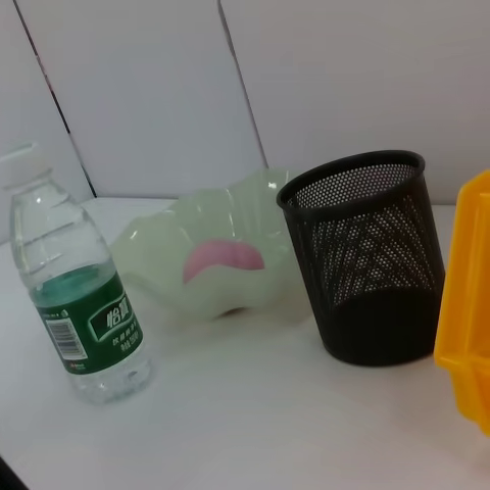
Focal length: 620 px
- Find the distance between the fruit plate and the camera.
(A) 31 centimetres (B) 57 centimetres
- (B)
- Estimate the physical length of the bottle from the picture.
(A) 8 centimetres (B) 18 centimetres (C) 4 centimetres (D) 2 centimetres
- (B)
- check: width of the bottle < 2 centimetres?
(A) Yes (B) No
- (B)
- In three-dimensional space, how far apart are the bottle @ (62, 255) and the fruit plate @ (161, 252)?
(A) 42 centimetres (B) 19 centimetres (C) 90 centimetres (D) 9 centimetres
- (B)
